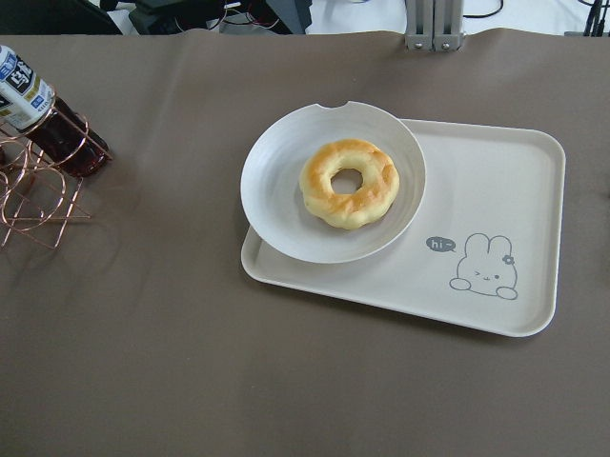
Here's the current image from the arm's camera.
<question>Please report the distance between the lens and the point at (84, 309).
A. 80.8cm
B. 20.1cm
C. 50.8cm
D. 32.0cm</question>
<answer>C</answer>
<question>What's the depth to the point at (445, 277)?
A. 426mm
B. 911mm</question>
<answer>A</answer>
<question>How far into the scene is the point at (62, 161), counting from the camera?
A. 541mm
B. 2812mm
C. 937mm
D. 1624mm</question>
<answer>A</answer>
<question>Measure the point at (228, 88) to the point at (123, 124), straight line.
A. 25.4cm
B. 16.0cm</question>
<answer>B</answer>
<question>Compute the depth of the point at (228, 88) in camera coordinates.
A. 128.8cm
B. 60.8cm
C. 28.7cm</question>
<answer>B</answer>
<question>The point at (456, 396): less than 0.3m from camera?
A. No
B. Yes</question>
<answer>A</answer>
